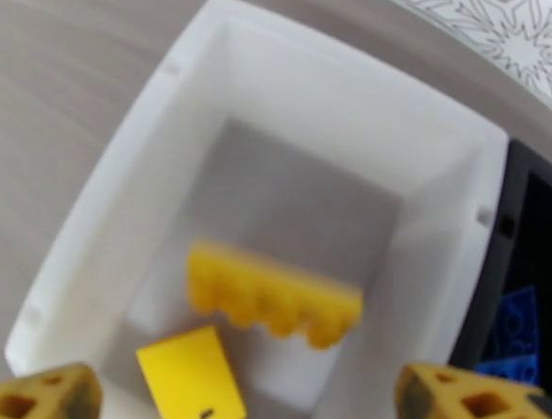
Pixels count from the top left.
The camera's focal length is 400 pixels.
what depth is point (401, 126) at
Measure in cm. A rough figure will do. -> 14 cm
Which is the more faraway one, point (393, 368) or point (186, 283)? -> point (186, 283)
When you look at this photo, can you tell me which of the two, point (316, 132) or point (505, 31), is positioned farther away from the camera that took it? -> point (505, 31)
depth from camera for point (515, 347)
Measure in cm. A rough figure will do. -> 16 cm
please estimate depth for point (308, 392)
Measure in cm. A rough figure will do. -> 17 cm
